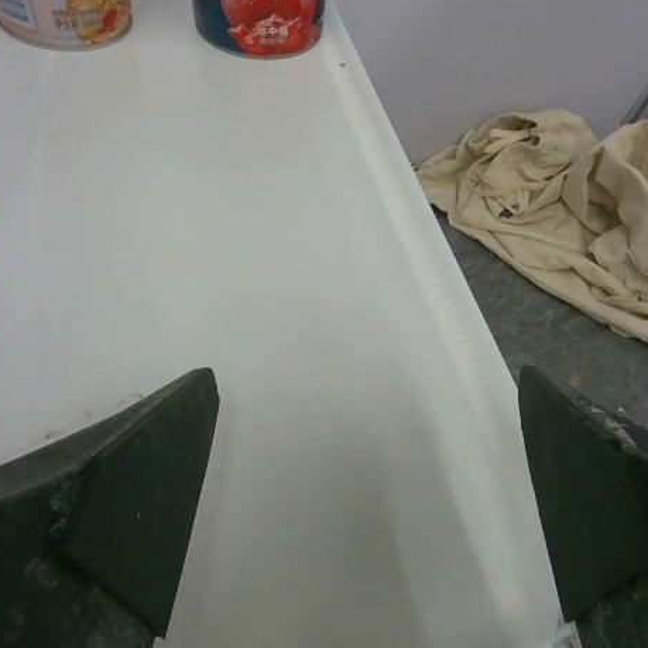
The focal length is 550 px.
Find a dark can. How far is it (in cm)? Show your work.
Pixel: (260, 13)
Edges: (195, 14), (324, 14)
Apparent size = 324 - 195 = 129 px
Physical size: about 6.7 cm
Depth = focal length * physical size / apparent size = 550 * 6.7 / 129 = 28.6 cm
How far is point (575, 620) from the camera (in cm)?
10.8
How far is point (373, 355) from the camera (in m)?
0.194
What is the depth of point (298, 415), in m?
0.175
